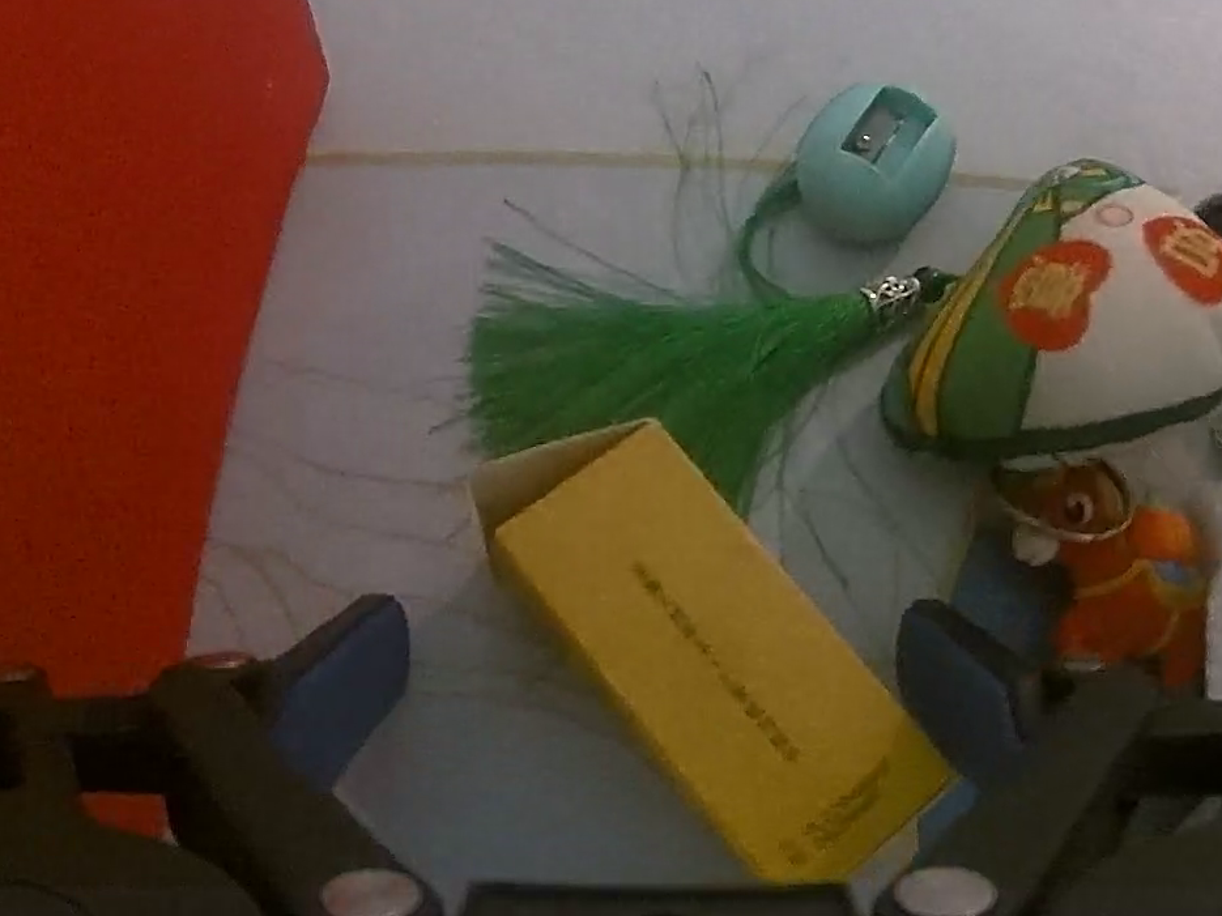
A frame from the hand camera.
**How wide does the box @ (613, 537) measure?**
3.0 centimeters

**Hey, which is nearer the camera, the box @ (613, 537) or the green tassel @ (562, 354)?**
the box

